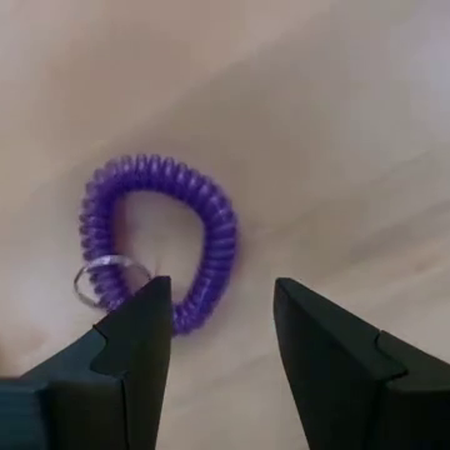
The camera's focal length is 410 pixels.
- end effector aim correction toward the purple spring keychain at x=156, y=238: left: 0.02 metres and up: 0.01 metres
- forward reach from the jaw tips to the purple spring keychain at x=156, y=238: 0.03 metres
